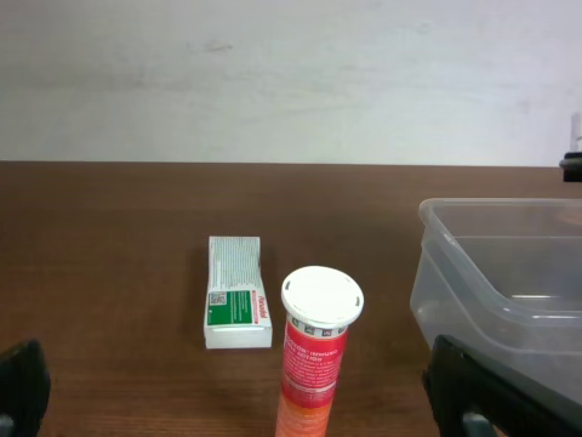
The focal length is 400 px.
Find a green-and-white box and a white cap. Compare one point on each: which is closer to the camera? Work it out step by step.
Green-and-white box: at (238, 325), depth: about 29.4 cm
White cap: at (321, 295), depth: about 16.2 cm
Comparison: 16.2 < 29.4
Closer to the camera: white cap
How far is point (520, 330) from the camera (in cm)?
21.4
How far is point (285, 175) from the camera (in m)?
0.587
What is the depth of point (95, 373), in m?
0.289
